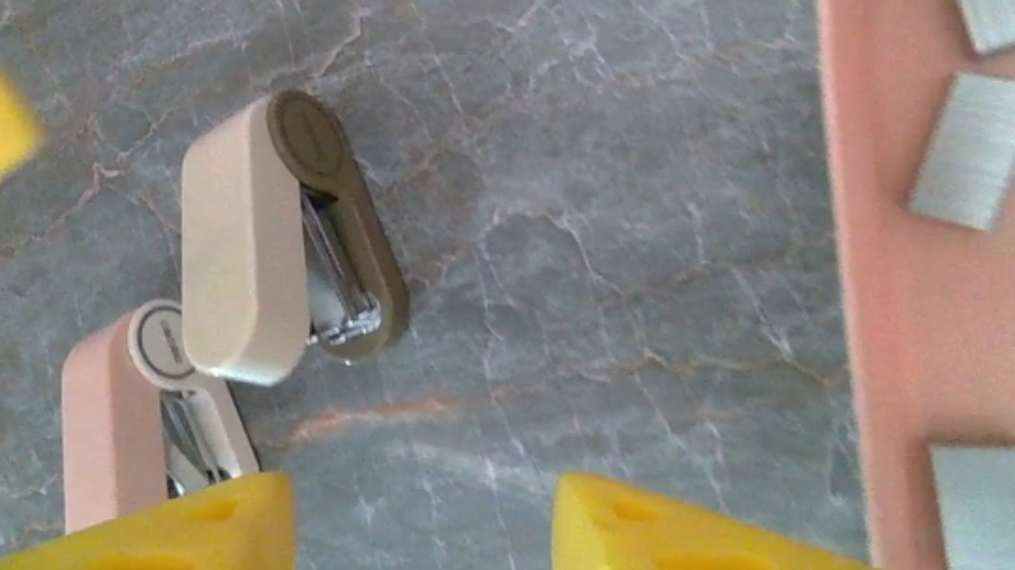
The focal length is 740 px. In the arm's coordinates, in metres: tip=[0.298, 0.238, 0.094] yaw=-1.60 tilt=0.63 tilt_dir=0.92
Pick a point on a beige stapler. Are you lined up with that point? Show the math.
Beige stapler: at (265, 239)
Where the gripper would land, going straight down: (603, 364)
Offset right in the picture ~ -0.059 m
Offset up in the picture ~ 0.028 m
Picture right, in the arm's axes = (cos(yaw), sin(yaw)) = (cos(-1.60), sin(-1.60)) = (-0.029, -1.000)
Picture up, in the arm's axes = (-sin(yaw), cos(yaw)) = (1.000, -0.029)
Move = offset right * picture right + offset up * picture up = -0.059 * (-0.029, -1.000) + 0.028 * (1.000, -0.029) = (0.030, 0.058) m
New position = tip + move = (0.298, 0.238) + (0.030, 0.058) = (0.328, 0.296) m
Length of the move = sqrt(0.030**2 + 0.058**2) = 0.065 m
Lined up (within 0.02 m)? 0.065 >= 0.02, so no
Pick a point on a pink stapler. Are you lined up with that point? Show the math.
Pink stapler: at (115, 435)
Where the gripper would land, going straight down: (603, 364)
Offset right in the picture ~ -0.110 m
Offset up in the picture ~ -0.024 m
Picture right, in the arm's axes = (cos(yaw), sin(yaw)) = (cos(-1.60), sin(-1.60)) = (-0.029, -1.000)
Picture up, in the arm's axes = (-sin(yaw), cos(yaw)) = (1.000, -0.029)
Move = offset right * picture right + offset up * picture up = -0.110 * (-0.029, -1.000) + (-0.024) * (1.000, -0.029) = (-0.021, 0.111) m
New position = tip + move = (0.298, 0.238) + (-0.021, 0.111) = (0.277, 0.349) m
Length of the move = sqrt((-0.021)**2 + 0.111**2) = 0.113 m
Lined up (within 0.02 m)? 0.113 >= 0.02, so no
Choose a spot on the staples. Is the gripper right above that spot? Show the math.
Staples: at (963, 154)
Where the gripper would land, going straight down: (603, 364)
Offset right in the picture ~ 0.060 m
Offset up in the picture ~ 0.046 m
Picture right, in the arm's axes = (cos(yaw), sin(yaw)) = (cos(-1.60), sin(-1.60)) = (-0.029, -1.000)
Picture up, in the arm's axes = (-sin(yaw), cos(yaw)) = (1.000, -0.029)
Move = offset right * picture right + offset up * picture up = 0.060 * (-0.029, -1.000) + 0.046 * (1.000, -0.029) = (0.044, -0.061) m
New position = tip + move = (0.298, 0.238) + (0.044, -0.061) = (0.342, 0.177) m
Length of the move = sqrt(0.044**2 + (-0.061)**2) = 0.075 m
Lined up (within 0.02 m)? 0.075 >= 0.02, so no
